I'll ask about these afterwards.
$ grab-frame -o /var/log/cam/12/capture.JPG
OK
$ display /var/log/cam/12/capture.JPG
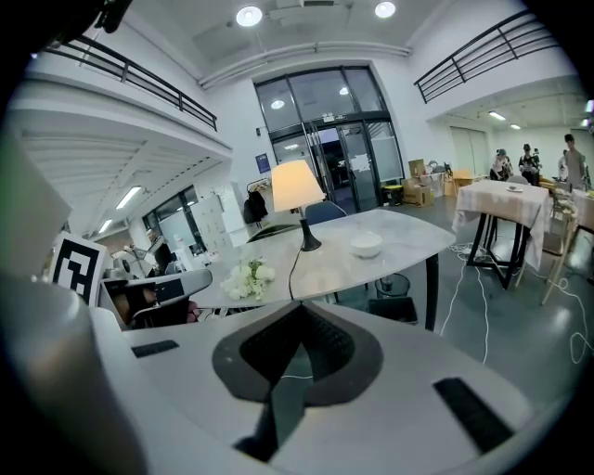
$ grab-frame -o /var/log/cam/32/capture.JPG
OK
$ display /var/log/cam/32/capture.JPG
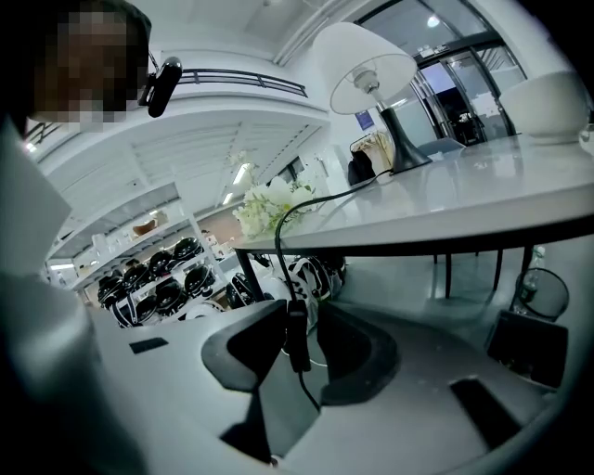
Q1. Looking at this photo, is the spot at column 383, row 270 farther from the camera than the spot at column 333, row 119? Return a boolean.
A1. false

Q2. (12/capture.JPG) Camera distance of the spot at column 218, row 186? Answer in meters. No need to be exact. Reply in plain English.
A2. 3.1 metres from the camera.

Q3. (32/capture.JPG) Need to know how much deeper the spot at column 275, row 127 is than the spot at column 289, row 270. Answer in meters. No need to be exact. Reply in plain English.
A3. 1.8 metres behind.

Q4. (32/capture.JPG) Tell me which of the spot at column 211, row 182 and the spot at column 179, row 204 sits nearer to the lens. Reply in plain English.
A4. The spot at column 179, row 204 is closer to the camera.

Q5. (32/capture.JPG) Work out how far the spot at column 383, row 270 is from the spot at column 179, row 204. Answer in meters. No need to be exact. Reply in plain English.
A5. That's roughly 2.0 metres.

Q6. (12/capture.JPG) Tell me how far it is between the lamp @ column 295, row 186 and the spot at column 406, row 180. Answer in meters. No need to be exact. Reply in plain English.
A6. ~3.9 metres

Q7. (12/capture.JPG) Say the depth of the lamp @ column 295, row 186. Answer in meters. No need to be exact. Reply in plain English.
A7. 0.5 metres or so.

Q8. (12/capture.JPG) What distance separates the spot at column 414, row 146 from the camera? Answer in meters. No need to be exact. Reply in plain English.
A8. It's roughly 2.8 metres from the lens.

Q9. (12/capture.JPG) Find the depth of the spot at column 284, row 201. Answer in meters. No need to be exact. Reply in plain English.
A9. Maybe 0.5 metres.

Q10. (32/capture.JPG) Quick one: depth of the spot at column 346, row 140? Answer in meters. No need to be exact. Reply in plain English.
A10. Close to 2.8 metres.

